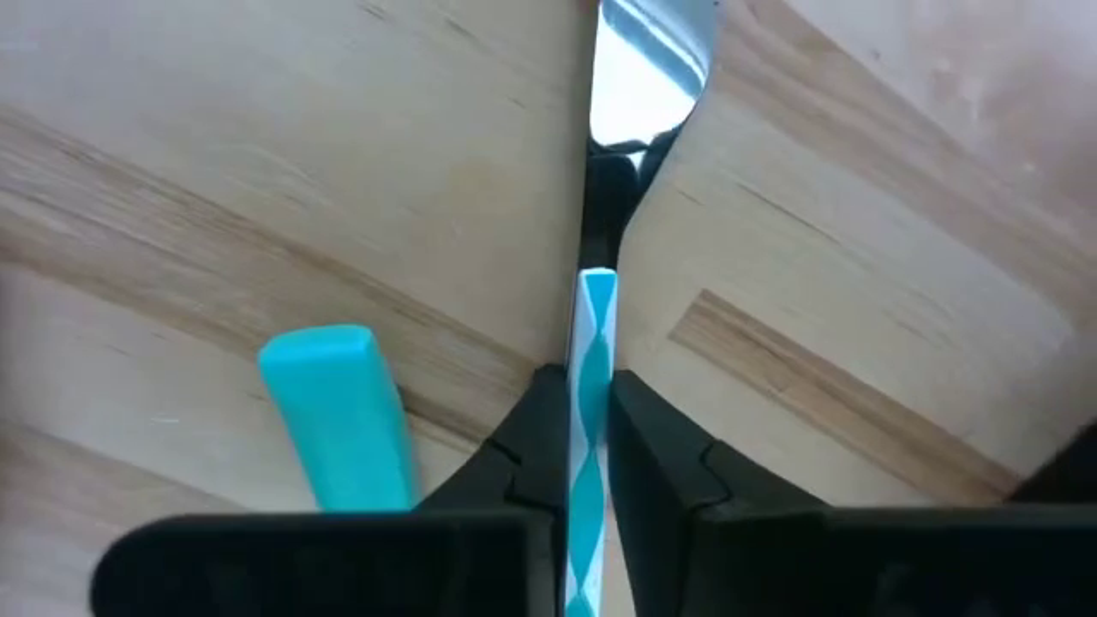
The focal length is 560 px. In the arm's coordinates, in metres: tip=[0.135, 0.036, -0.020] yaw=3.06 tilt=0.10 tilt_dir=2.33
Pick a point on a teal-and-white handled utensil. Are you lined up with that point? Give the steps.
Teal-and-white handled utensil: pixel (593, 343)
Where the gripper would land: (600, 403)
Gap right in the picture ≈ -0.002 m
Gap up in the picture ≈ 0.017 m
Picture right, in the arm's axes = (cos(yaw), sin(yaw)) = (cos(3.06), sin(3.06)) = (-0.997, 0.082)
Picture up, in the arm's axes = (-sin(yaw), cos(yaw)) = (-0.082, -0.997)
Move = gap right · picture right + gap up · picture up = -0.002 · (-0.997, 0.082) + 0.017 · (-0.082, -0.997) = (0.001, -0.017) m
Target = tip + move = (0.135, 0.036) + (0.001, -0.017) = (0.136, 0.019) m
Length of the move = √(0.001² + (-0.017)²) = 0.017 m
Lined up (within 0.02 m)? 0.017 < 0.02, so yes
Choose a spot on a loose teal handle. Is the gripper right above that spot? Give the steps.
Loose teal handle: pixel (343, 420)
Where the gripper would land: (600, 403)
Gap right in the picture ≈ -0.045 m
Gap up in the picture ≈ 0.007 m (as if seen from straight overhead; perspective puts the point's pixel below the landing spot)
Picture right, in the arm's axes = (cos(yaw), sin(yaw)) = (cos(3.06), sin(3.06)) = (-0.997, 0.082)
Picture up, in the arm's axes = (-sin(yaw), cos(yaw)) = (-0.082, -0.997)
Move = gap right · picture right + gap up · picture up = -0.045 · (-0.997, 0.082) + 0.007 · (-0.082, -0.997) = (0.044, -0.011) m
Target = tip + move = (0.135, 0.036) + (0.044, -0.011) = (0.179, 0.025) m
Length of the move = √(0.044² + (-0.011)²) = 0.045 m
Lined up (within 0.02 m)? 0.045 ≥ 0.02, so no
